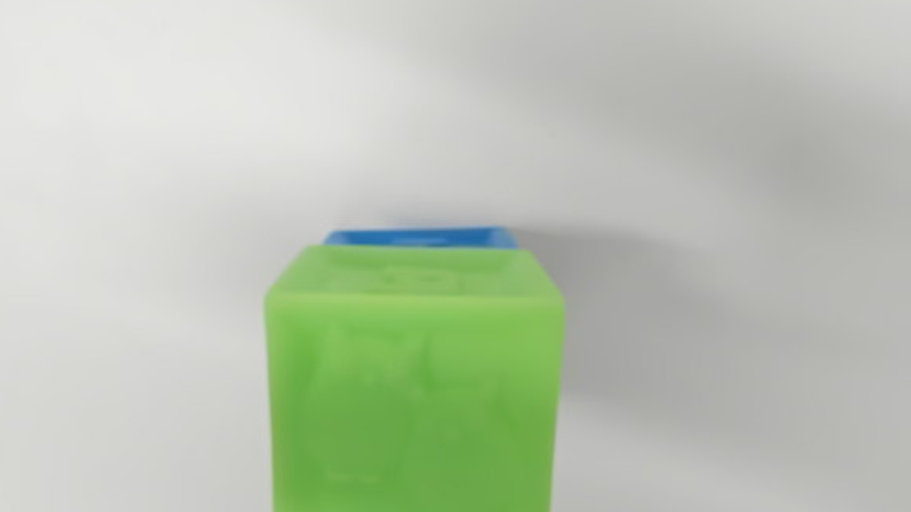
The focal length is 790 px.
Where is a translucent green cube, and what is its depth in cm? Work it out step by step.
Pixel: (417, 358)
Edge pixels: (271, 398), (557, 406)
Size in pixels = sqrt((557 - 271)**2 + (406 - 398)**2) = 286 px
True size ~ 5.3 cm
Depth = focal length * true size / size in pixels = 790 * 5.3 / 286 = 14.6 cm
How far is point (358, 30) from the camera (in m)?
0.230
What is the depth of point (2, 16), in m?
0.230
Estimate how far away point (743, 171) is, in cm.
23.8
